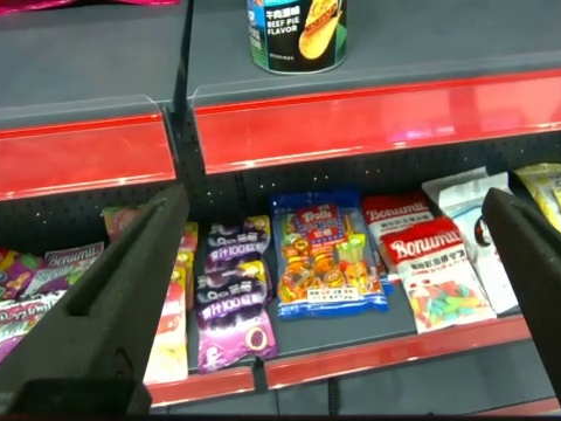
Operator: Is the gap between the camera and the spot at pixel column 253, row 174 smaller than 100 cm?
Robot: yes
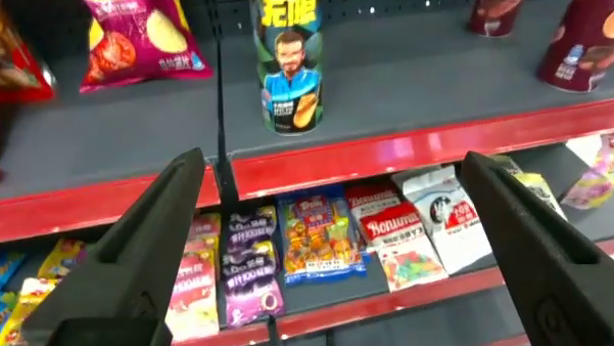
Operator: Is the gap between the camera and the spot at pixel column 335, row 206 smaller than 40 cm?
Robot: no
